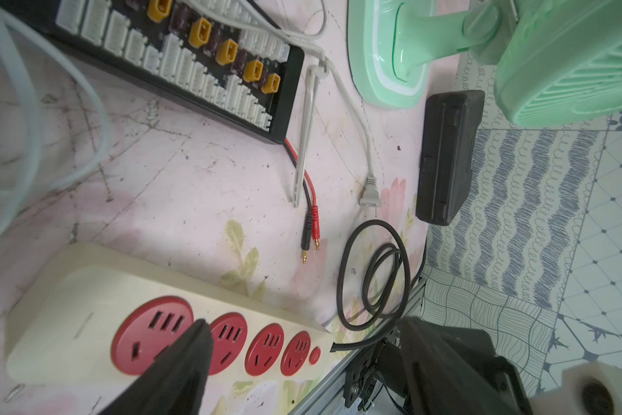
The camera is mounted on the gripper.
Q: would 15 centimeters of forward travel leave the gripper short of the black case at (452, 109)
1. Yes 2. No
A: 1
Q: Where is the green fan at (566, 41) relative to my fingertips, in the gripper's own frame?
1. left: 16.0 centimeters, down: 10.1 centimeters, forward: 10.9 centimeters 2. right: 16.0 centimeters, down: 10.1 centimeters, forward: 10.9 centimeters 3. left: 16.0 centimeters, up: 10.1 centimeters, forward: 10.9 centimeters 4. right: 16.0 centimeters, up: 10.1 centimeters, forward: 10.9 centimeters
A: 4
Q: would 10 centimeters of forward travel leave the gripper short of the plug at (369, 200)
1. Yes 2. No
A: 1
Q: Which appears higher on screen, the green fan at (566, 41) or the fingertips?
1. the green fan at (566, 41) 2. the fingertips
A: 1
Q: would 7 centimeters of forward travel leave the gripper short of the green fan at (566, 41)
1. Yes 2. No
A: 1
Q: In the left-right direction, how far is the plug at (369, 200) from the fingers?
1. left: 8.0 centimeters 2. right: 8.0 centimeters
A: 2
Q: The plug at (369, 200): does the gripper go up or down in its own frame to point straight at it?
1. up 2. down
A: 2
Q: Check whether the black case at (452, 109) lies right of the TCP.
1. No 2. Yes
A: 2
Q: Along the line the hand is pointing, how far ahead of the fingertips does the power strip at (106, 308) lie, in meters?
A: 0.011 meters.
